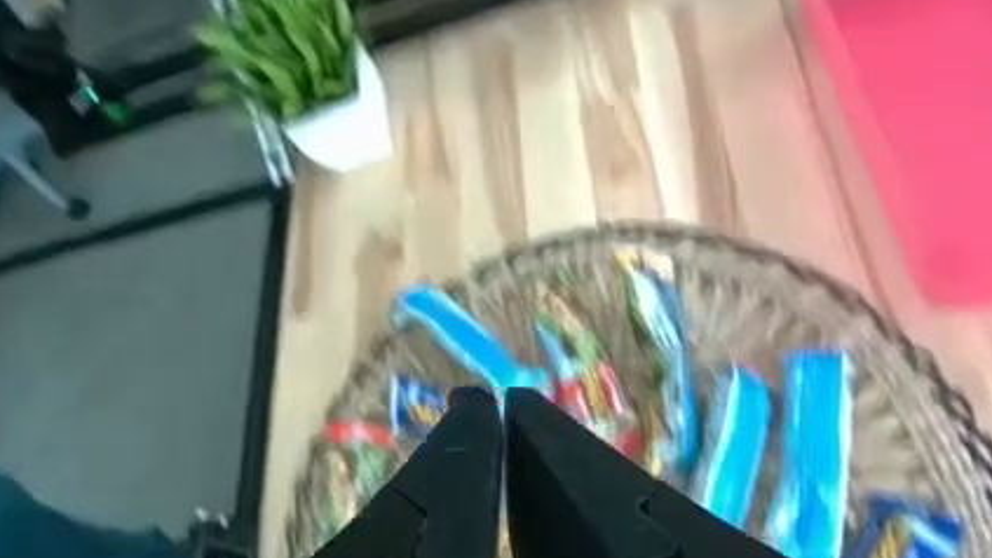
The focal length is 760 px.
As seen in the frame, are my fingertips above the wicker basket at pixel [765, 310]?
No.
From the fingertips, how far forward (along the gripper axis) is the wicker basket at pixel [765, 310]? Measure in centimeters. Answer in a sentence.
Looking down the gripper's axis, the fingertips are behind the wicker basket at pixel [765, 310] by 28.6 cm.
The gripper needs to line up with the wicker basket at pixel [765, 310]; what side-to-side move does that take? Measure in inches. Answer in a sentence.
For the fingers to line up with the wicker basket at pixel [765, 310], the hand should shift 6.5 in to the right.
